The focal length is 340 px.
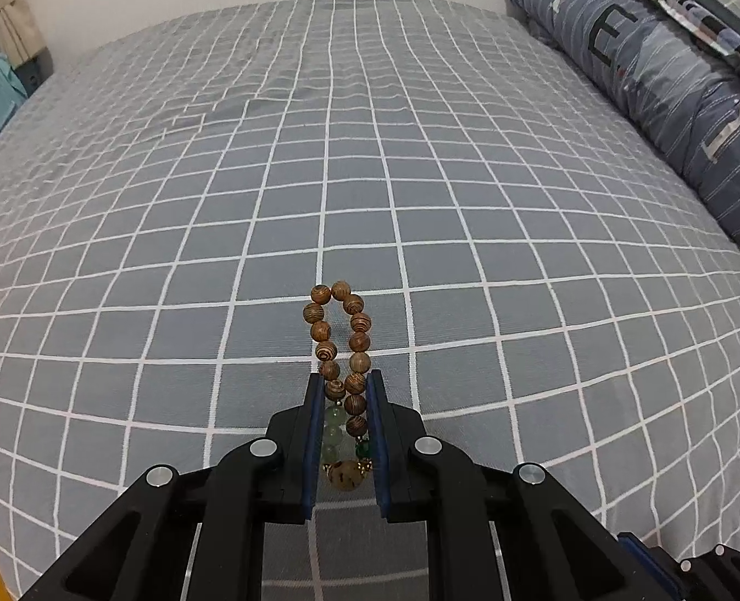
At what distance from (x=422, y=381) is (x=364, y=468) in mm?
67

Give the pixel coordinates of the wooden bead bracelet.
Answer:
(340, 350)

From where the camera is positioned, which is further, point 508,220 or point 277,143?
point 277,143

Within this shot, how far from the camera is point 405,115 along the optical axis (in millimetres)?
341

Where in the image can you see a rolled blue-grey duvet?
[676, 108]

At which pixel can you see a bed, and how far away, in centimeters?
(401, 163), 27.8 centimeters

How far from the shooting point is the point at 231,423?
0.14m

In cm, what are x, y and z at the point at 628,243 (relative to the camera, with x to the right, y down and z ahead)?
(23.9, -5.2, 24.0)

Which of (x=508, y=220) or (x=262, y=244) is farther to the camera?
(x=508, y=220)

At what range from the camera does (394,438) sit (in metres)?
0.08

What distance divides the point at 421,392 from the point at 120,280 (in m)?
0.21

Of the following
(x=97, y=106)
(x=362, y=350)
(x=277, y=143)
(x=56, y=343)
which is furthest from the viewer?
(x=97, y=106)

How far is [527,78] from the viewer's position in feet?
1.55

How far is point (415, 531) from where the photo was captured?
12.2 cm

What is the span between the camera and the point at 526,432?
0.15 meters

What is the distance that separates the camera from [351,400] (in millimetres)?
114

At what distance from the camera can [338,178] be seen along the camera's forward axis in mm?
259

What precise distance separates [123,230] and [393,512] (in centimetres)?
27.9

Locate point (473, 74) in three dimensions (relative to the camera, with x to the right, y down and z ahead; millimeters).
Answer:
(178, -370, 448)

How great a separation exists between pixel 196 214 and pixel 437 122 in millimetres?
272
